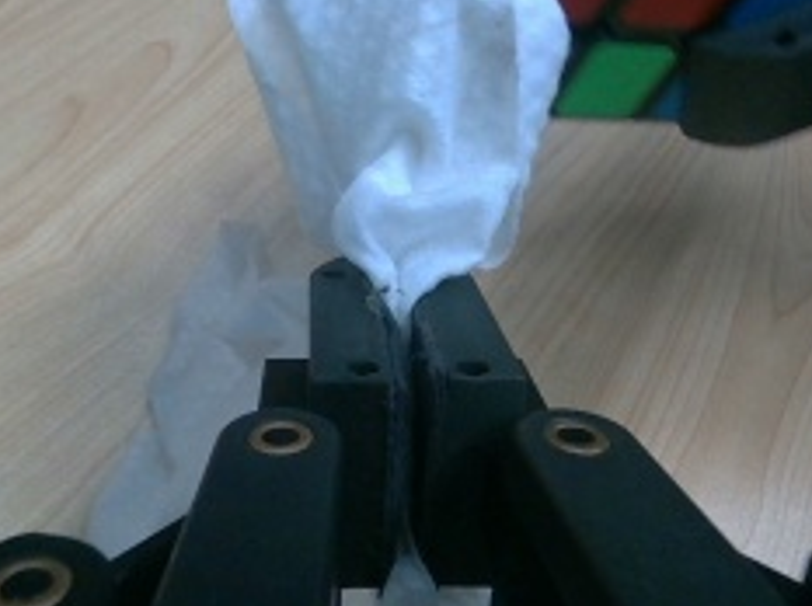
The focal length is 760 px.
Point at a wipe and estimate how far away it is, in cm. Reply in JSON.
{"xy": [399, 22], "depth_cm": 9.7}
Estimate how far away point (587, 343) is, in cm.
21.7
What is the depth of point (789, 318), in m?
0.231
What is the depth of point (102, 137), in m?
0.243
